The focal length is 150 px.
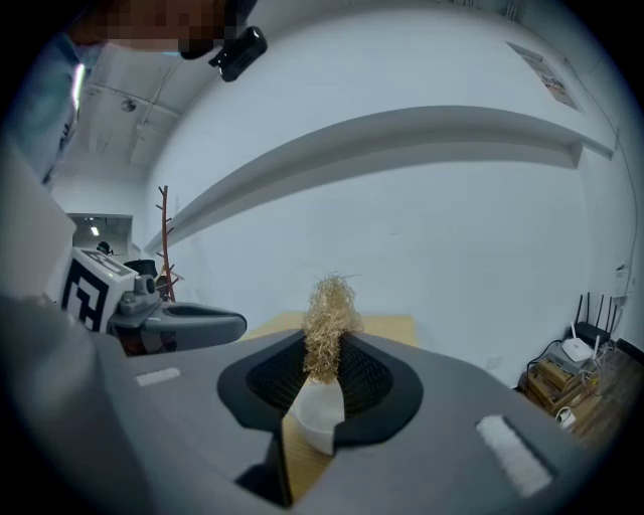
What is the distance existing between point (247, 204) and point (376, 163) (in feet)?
2.358

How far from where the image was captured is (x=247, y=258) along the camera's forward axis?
83.4cm

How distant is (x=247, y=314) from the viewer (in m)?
0.881

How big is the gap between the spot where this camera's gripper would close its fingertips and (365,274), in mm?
532

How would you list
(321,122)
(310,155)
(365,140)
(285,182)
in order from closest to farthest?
(321,122) → (365,140) → (310,155) → (285,182)

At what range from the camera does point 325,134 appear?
1.627 ft

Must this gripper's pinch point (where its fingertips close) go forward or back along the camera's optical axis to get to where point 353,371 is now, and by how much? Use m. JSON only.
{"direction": "back", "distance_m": 0.031}

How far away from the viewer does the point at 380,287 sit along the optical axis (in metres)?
0.589

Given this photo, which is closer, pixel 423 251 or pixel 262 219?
pixel 423 251

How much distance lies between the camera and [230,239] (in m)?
0.879

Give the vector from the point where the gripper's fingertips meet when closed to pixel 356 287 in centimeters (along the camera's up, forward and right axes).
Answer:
(-8.0, 51.8, 14.5)

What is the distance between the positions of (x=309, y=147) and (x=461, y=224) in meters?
0.691

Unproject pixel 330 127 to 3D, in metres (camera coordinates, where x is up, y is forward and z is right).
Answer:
(0.471, 0.460, 0.024)

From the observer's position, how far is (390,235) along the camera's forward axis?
562 millimetres

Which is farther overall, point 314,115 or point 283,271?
point 283,271

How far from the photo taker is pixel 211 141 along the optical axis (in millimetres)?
721

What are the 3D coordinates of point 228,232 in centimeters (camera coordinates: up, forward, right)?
(14.7, 88.2, -61.1)

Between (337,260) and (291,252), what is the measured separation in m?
0.231

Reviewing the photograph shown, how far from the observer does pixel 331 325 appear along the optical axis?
0.090 metres

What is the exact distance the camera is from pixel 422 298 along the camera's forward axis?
53.3 cm

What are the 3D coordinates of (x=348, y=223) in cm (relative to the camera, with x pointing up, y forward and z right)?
(13.2, 61.6, 10.2)

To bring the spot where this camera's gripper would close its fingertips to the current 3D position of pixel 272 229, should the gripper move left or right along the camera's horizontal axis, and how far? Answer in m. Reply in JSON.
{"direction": "left", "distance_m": 0.259}

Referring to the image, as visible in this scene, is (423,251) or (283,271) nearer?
(423,251)

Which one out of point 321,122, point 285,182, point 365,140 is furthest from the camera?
point 285,182

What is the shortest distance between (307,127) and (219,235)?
863mm

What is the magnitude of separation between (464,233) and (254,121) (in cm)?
108.3

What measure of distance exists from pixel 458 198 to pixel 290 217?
0.729 metres
